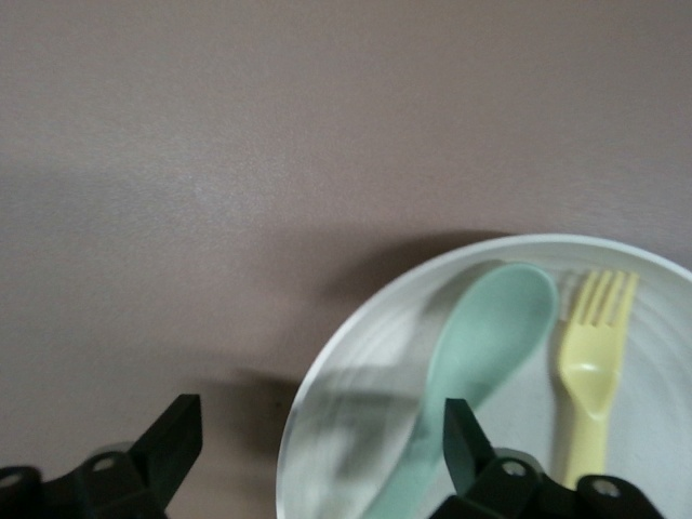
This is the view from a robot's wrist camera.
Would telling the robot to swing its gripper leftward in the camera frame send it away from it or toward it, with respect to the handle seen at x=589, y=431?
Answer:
away from it
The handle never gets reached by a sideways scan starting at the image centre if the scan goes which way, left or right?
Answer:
left
